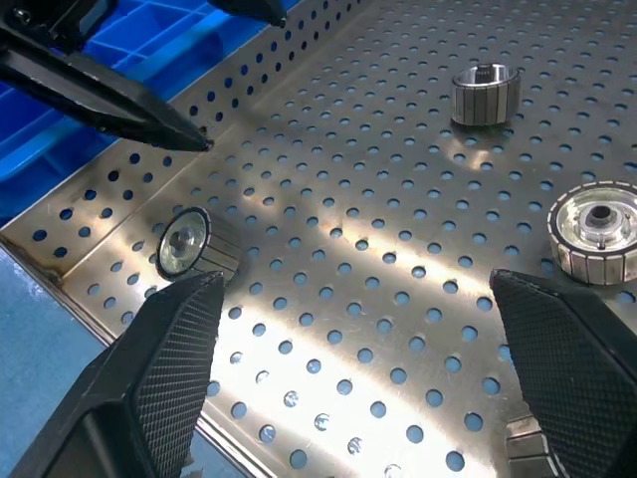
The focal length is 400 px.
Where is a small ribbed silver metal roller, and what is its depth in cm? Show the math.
Location: (485, 90)
Edges: (452, 94), (520, 94)
Size in the image = 520 - 452 = 68 px
Real size ≈ 3.7 cm
Depth = focal length × real size / size in the image = 400 × 3.7 / 68 = 21.8 cm
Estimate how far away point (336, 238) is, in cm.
21.0
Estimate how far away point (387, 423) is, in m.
0.155
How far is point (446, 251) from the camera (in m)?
0.195
